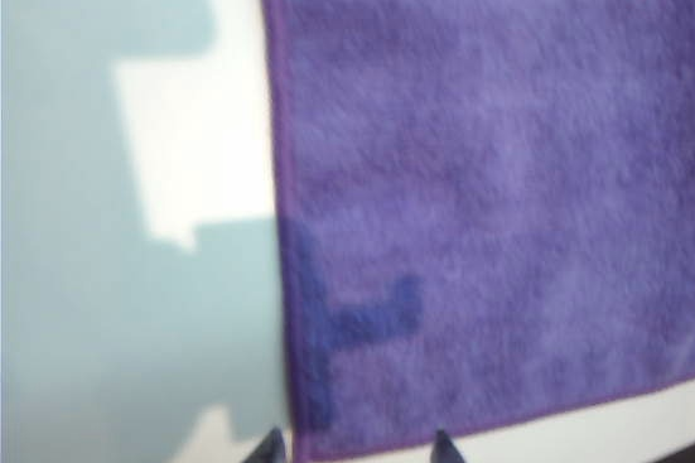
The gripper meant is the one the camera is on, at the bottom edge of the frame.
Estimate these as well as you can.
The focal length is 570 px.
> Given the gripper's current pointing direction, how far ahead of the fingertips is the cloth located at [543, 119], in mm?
The cloth located at [543, 119]: 113 mm.
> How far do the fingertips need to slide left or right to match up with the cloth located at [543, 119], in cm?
Close to 4.9 cm right.
